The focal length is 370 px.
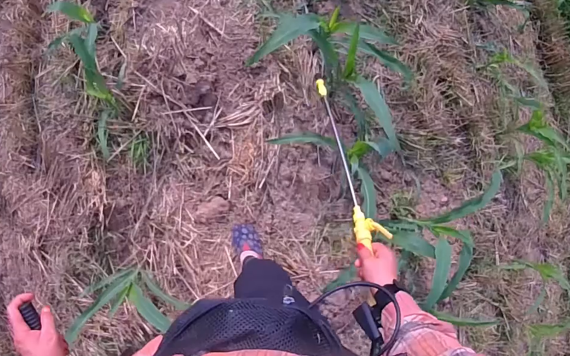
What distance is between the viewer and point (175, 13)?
1223 millimetres

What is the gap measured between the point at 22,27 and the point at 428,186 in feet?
5.406

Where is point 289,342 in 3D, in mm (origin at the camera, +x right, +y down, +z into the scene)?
(8, 164, 348)

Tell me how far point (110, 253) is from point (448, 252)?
1051 millimetres

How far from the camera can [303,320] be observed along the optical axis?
1.219 ft

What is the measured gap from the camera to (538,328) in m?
1.247

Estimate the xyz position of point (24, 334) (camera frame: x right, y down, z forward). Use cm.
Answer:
(-32.5, 20.1, 35.7)

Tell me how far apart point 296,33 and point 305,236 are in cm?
60.8

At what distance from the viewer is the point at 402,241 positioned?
111.7 centimetres

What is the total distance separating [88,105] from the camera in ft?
3.642

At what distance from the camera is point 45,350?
1.174 feet

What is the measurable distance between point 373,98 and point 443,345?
71.5cm

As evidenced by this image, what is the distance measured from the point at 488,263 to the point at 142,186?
1362 mm

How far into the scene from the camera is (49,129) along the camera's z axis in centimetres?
109.9

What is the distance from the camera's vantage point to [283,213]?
1192 millimetres

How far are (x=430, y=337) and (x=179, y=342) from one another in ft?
0.975

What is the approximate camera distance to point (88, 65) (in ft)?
2.905

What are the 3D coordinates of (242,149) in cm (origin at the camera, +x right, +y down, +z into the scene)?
(-14.0, -9.3, 121.1)
